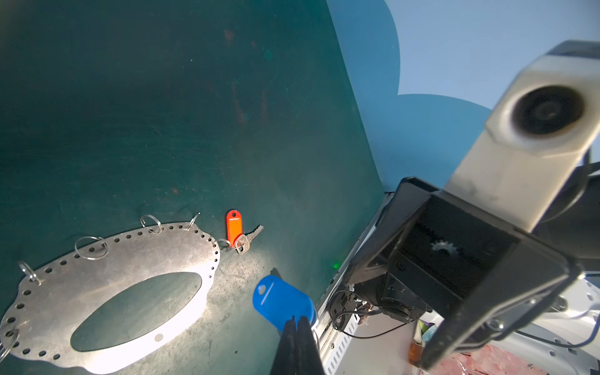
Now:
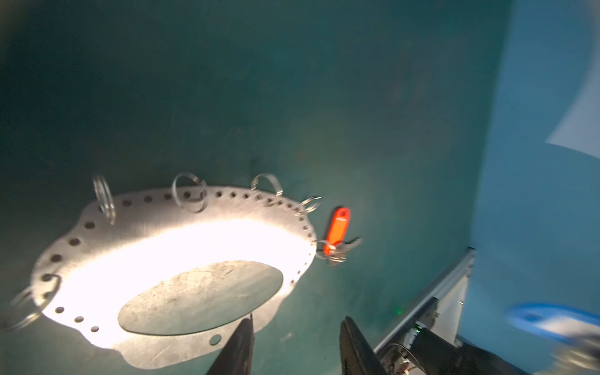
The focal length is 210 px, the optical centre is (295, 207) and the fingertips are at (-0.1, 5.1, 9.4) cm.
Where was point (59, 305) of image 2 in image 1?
[24, 348]
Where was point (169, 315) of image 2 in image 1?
[112, 331]
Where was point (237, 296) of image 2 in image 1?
[166, 301]
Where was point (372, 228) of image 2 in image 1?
[273, 212]
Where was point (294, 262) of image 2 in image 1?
[204, 262]
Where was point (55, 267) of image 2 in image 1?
[13, 325]
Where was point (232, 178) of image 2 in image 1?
[125, 226]
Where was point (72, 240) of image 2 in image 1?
[18, 305]
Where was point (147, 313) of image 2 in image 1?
[92, 335]
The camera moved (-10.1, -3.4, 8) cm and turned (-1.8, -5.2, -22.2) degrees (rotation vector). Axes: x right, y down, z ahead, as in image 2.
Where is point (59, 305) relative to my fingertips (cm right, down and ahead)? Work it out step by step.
Same point in image 1: (24, 348)
Lens distortion: small, but non-square pixels can throw off triangulation
Depth by eye ≈ 10.6 cm
Right of the camera ≈ -12.0 cm
Down from the camera ≈ 4.6 cm
From the fingertips = (right, down, depth) − fingertips = (-12.0, 4.6, 10.6) − (-0.1, 5.1, 9.4) = (-11.9, -0.5, 1.2) cm
Between the fingers? no
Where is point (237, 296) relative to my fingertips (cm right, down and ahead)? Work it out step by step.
Same point in image 1: (166, 301)
Lens distortion: small
Corrected for the turn = (166, 301) rotated by (1.8, 5.2, 22.2) degrees = (169, 240)
Shift in x = 169 − 237 = -68 px
Pixels from centre = 169 − 295 = -126 px
Depth = (focal length × move right − pixels from centre × move ahead) / shift = (210 × (-10.1) − (-126) × 8) / (-68) = (-2121 − (-1008)) / (-68) = -1113 / (-68) = 16.4 cm
Right of the camera ≈ -4.5 cm
Down from the camera ≈ 6.4 cm
From the fingertips = (right, down, depth) − fingertips = (-4.5, 6.4, 16.4) − (-0.1, 5.1, 9.4) = (-4.4, 1.3, 7.0) cm
Between the fingers? no
